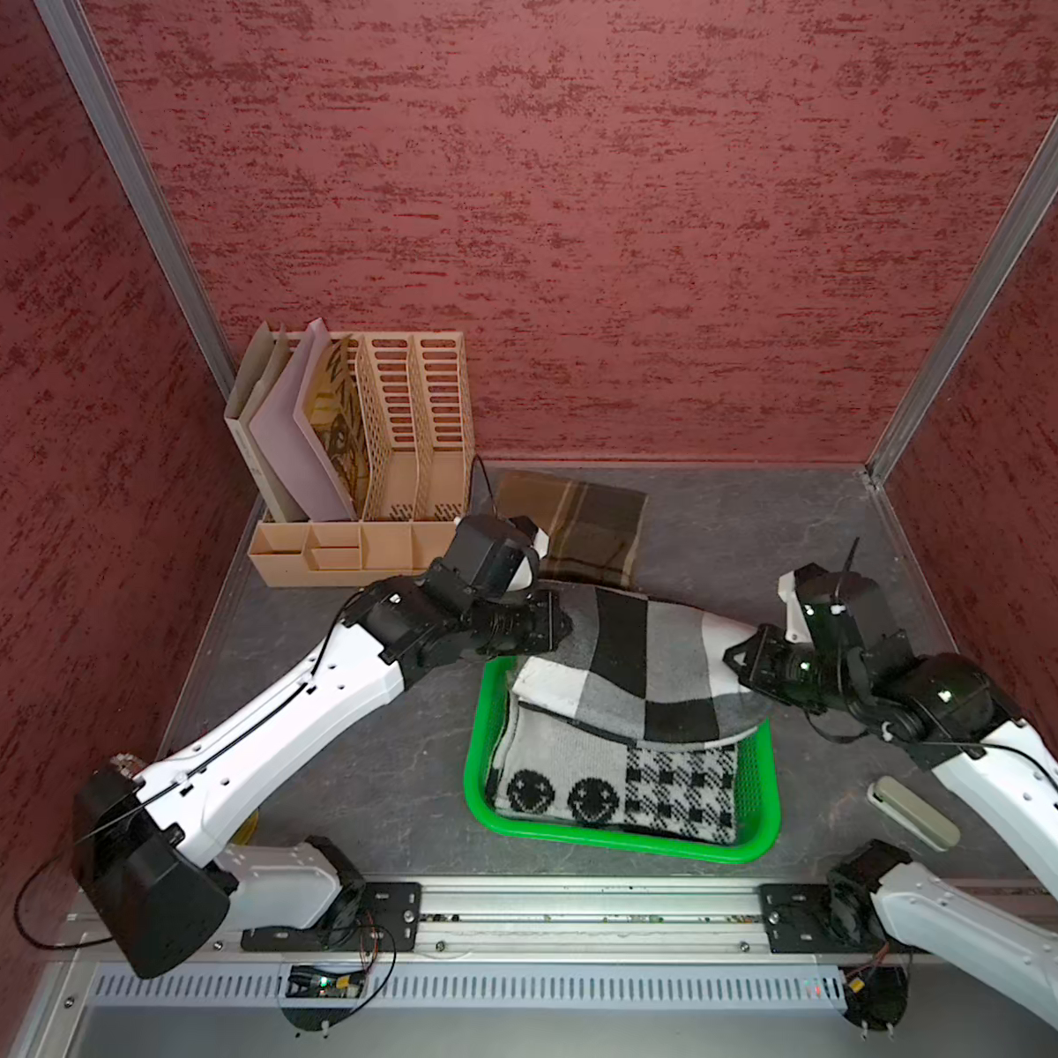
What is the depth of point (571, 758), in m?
0.830
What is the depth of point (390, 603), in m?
0.520
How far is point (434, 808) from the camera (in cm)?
83.9
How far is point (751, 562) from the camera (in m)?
1.099
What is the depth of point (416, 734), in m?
0.904
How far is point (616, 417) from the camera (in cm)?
119.0
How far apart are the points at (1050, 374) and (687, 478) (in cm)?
55.8
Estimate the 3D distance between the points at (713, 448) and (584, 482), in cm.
27.7
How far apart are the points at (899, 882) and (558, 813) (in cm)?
36.7
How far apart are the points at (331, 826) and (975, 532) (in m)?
1.040
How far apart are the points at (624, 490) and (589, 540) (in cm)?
17.9
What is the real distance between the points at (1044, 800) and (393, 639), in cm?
47.7
